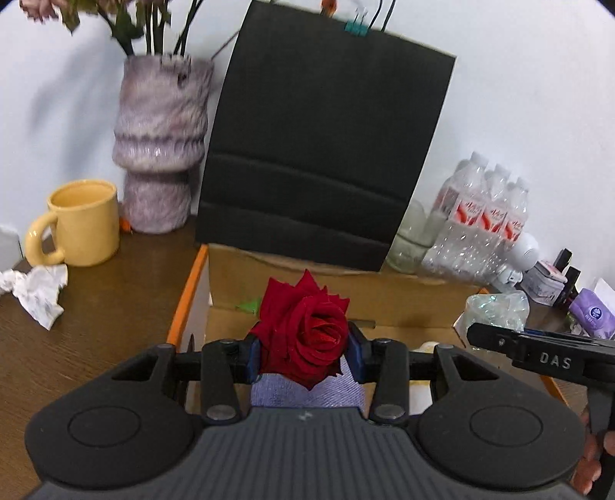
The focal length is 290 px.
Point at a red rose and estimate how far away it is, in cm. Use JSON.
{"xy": [302, 329], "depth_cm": 12.5}
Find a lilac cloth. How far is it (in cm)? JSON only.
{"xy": [274, 389], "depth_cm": 19.3}
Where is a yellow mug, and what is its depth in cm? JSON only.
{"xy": [82, 217], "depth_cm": 23.7}
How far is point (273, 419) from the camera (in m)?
0.057
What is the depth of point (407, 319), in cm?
32.0
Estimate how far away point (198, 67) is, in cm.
26.4
